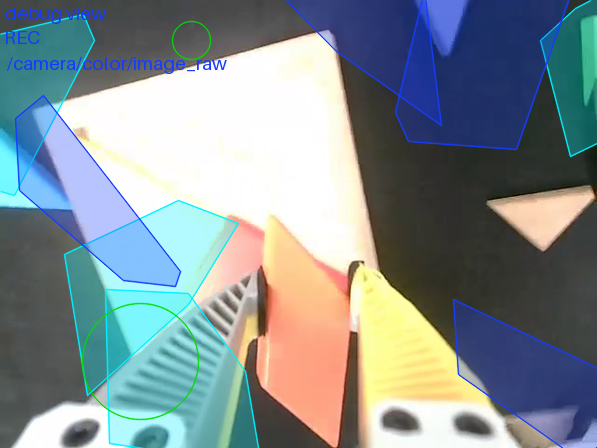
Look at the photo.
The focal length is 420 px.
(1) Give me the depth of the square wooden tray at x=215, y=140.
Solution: approx. 6.9 inches
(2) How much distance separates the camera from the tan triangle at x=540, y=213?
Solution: approx. 7.4 inches
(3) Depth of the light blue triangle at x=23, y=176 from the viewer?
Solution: approx. 7.0 inches
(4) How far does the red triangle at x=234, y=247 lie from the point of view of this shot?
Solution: approx. 7.2 inches
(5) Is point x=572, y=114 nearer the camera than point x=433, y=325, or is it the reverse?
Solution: point x=572, y=114
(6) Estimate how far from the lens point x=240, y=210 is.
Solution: approx. 7.3 inches
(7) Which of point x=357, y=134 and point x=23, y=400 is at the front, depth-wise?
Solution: point x=357, y=134
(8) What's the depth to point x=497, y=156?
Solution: approx. 7.1 inches
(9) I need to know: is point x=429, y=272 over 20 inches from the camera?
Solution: no
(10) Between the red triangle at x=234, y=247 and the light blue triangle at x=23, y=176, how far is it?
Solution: approx. 3.6 inches
